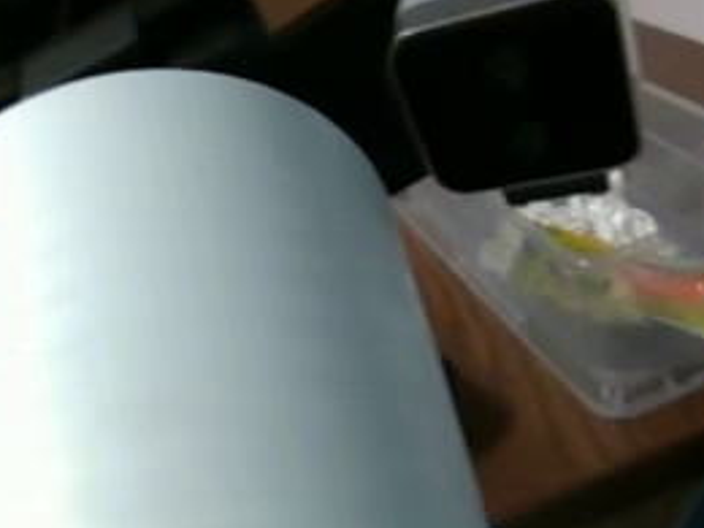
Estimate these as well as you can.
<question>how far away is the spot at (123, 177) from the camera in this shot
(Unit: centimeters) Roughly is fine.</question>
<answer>Depth: 10 cm.</answer>
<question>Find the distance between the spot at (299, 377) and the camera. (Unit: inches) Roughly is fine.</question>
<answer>Its depth is about 3 in.</answer>
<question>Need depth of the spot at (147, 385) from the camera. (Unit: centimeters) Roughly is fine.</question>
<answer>Maybe 8 cm.</answer>
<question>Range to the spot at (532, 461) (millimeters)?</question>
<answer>Depth: 482 mm.</answer>
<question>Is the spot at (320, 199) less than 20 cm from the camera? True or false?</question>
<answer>True.</answer>
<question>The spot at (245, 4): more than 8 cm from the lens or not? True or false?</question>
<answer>True.</answer>
